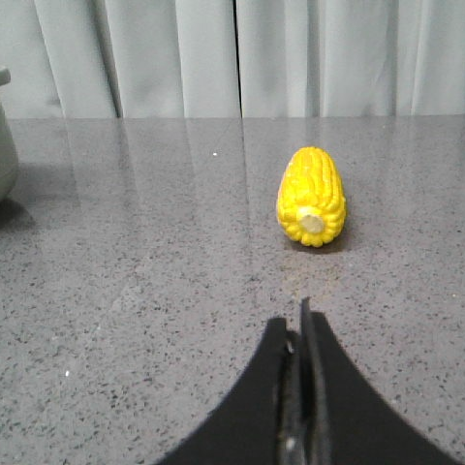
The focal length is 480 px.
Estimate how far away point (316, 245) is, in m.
0.343
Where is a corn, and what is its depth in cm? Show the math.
Location: (311, 196)
Edges: (277, 197), (345, 197)
Span in the image = 345 - 277 = 68 px
Actual span ~ 5.0 cm
Depth = focal length * actual span / span in the image = 480 * 5.0 / 68 = 35.3 cm
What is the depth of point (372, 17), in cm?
68.8
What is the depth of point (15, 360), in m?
0.248
